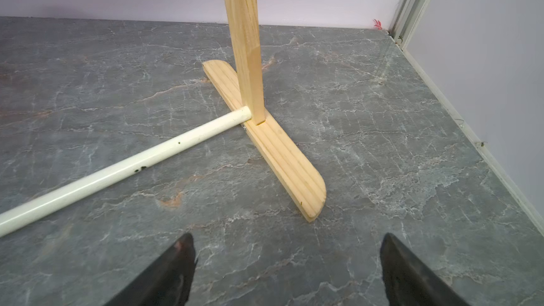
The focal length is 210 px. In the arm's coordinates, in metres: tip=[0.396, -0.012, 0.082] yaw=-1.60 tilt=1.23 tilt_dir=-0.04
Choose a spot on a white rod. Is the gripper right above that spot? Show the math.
White rod: pixel (46, 206)
Spot straight below the gripper: (282, 280)
Offset right in the image ≈ -0.176 m
Offset up in the image ≈ 0.038 m
Image right, in the arm's axes = (cos(yaw), sin(yaw)) = (cos(-1.60), sin(-1.60)) = (-0.029, -1.000)
Image up, in the arm's axes = (-sin(yaw), cos(yaw)) = (1.000, -0.029)
Move = offset right × image right + offset up × image up = -0.176 × (-0.029, -1.000) + 0.038 × (1.000, -0.029) = (0.043, 0.175) m
Target = tip + move = (0.396, -0.012) + (0.043, 0.175) = (0.439, 0.163) m
Length of the move = √(0.043² + 0.175²) = 0.180 m
Lined up (within 0.02 m)? 0.180 ≥ 0.02, so no
